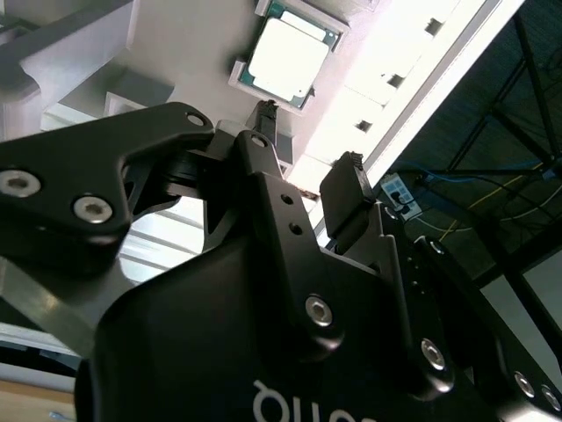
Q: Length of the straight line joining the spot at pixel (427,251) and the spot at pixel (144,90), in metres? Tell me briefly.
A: ~0.201m
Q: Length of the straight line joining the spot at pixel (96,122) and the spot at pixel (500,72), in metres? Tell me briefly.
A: ~1.243m
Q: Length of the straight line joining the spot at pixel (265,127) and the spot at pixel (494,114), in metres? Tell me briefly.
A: ~1.221m
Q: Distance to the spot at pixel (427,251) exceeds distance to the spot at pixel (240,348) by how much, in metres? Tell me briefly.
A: Roughly 0.056m farther from the camera.
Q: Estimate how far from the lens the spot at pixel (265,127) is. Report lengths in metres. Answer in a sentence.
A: It's about 0.135m away.
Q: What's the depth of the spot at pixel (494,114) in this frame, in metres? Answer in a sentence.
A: I'd say 1.102m.
